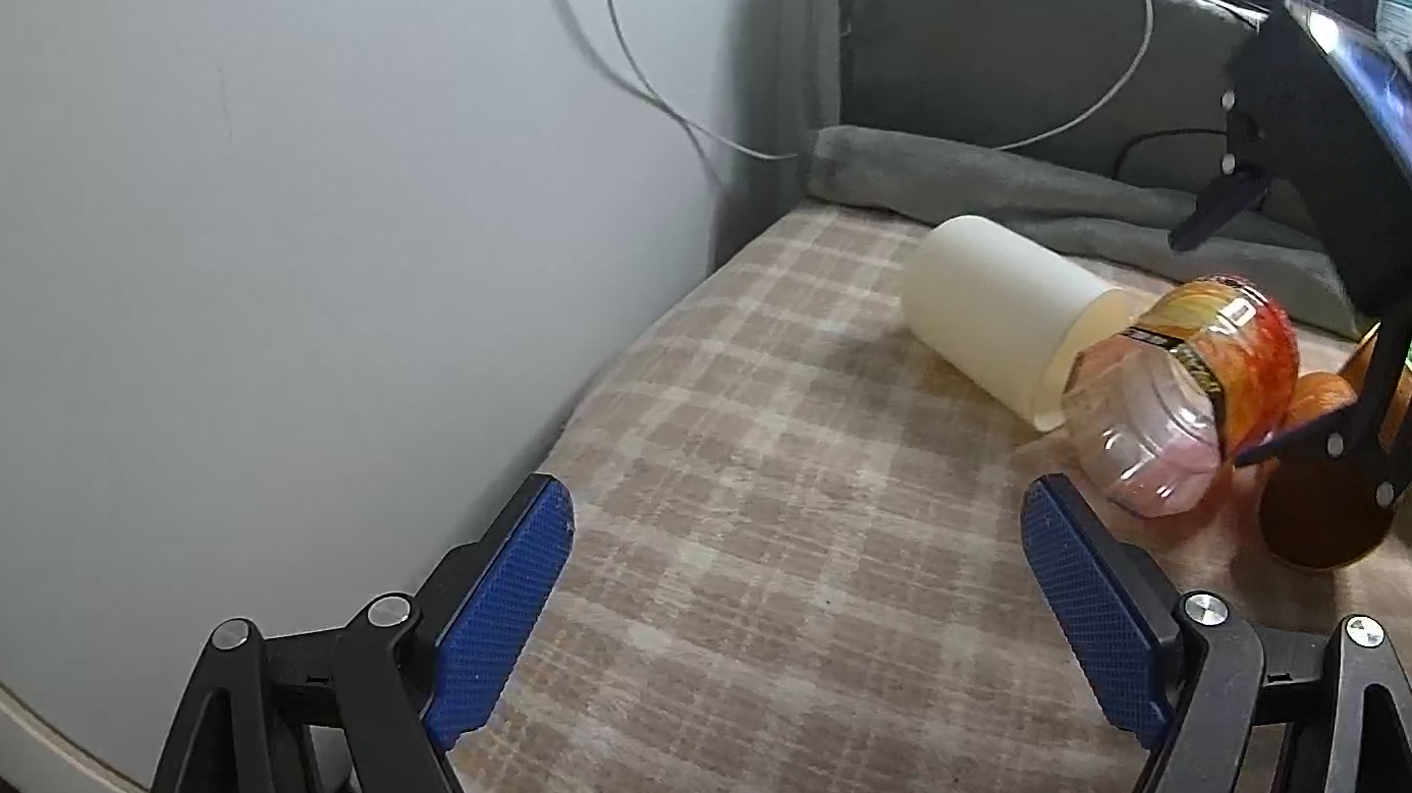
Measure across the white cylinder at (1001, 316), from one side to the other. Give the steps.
Actual size: about 6.6 cm
Edges: (964, 372), (1047, 250)
Apparent size = sqrt((1047 - 964)^2 + (372 - 250)^2) = 148 px
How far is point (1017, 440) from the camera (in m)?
0.261
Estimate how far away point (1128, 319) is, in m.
0.234
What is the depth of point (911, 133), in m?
0.465
